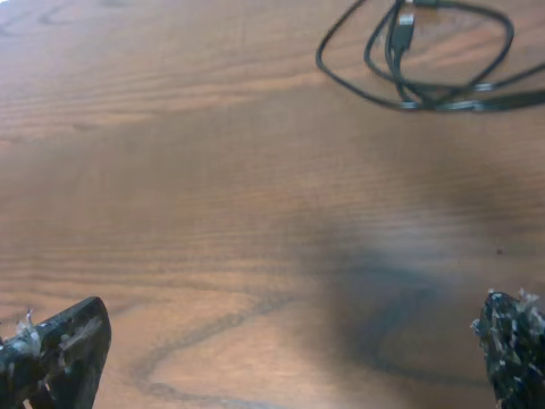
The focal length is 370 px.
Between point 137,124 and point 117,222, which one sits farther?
point 137,124

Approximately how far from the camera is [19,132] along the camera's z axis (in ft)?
1.338

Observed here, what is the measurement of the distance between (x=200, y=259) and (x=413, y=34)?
25.8 centimetres

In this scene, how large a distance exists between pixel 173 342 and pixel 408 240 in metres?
0.161

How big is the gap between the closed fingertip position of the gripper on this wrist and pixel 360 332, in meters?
0.126

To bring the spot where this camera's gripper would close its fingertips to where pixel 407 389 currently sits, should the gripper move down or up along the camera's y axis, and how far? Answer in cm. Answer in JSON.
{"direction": "down", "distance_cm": 6.0}

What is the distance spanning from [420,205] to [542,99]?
0.116 m

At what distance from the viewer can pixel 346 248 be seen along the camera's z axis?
23.2 centimetres

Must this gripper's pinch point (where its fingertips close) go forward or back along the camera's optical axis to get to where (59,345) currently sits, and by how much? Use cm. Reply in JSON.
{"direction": "back", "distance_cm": 1.9}

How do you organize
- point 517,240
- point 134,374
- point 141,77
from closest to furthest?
point 517,240 < point 134,374 < point 141,77

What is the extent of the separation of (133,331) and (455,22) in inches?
13.74

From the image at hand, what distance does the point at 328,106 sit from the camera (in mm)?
298

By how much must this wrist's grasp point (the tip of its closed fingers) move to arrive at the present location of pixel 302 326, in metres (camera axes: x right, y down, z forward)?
(0.014, 0.038, 0.122)

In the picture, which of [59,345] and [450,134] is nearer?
[59,345]

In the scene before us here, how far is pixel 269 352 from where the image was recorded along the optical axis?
0.215 m

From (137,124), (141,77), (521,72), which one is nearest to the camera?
(521,72)

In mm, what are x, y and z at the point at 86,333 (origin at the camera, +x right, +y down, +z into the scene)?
(-42, 29, 85)

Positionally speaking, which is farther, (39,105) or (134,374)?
(39,105)

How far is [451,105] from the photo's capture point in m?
0.259

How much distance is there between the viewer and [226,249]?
0.847 feet

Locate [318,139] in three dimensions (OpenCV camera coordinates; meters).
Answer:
(0.036, -0.050, 0.284)

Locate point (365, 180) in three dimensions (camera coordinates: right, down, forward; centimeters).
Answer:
(6.5, -1.7, 25.4)

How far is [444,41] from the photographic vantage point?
29.6cm

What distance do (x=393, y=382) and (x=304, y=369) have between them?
0.048 metres

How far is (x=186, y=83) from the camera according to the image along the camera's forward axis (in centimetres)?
36.6

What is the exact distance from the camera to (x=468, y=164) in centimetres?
23.6

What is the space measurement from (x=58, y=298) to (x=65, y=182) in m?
0.115
